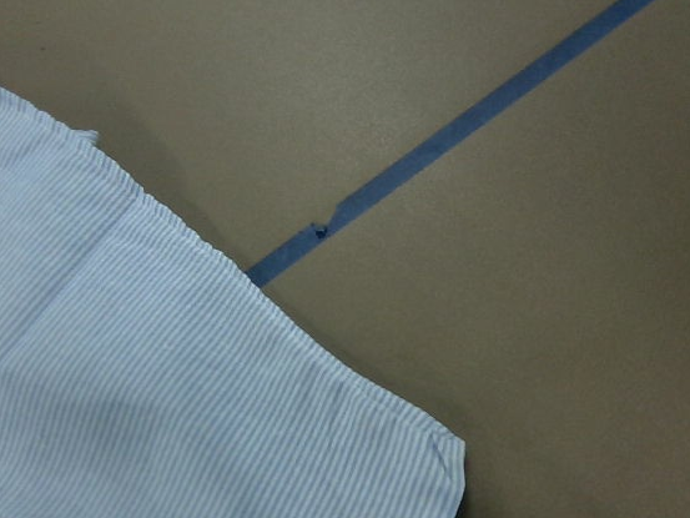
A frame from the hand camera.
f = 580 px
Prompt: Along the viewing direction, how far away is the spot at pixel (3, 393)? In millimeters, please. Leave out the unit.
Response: 212

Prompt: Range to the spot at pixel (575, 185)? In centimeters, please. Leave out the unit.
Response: 22

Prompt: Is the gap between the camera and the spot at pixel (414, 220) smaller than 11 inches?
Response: yes

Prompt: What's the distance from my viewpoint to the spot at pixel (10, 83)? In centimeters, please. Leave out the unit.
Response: 30

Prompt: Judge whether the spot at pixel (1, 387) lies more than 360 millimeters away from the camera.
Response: no

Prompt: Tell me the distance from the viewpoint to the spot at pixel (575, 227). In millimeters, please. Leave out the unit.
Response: 210

